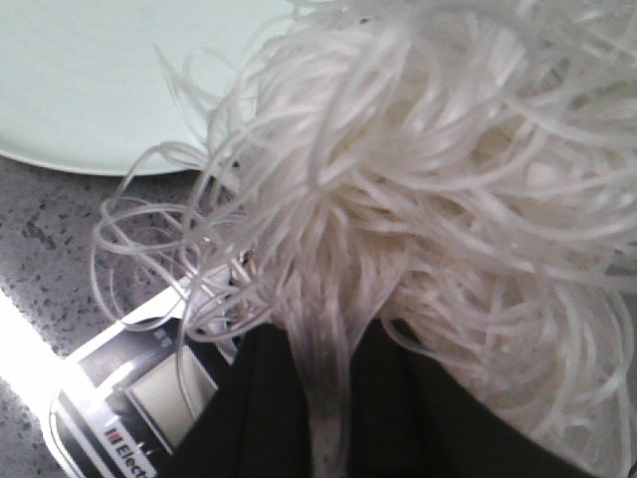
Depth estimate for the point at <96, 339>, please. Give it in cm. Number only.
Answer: 16.1
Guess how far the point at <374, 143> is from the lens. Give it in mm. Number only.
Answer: 106
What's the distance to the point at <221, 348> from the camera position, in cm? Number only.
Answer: 15.3
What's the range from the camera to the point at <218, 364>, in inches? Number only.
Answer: 6.1
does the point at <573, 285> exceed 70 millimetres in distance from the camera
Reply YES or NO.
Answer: YES
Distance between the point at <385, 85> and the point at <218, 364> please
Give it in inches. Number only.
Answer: 3.9
